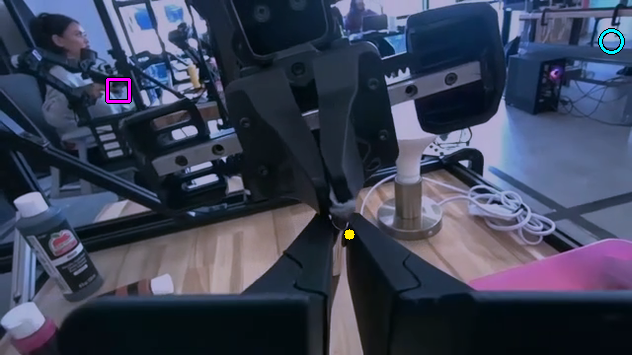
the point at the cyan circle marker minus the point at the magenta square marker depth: 3.7ft
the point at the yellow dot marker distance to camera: 0.3ft
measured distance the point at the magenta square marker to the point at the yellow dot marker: 5.8ft
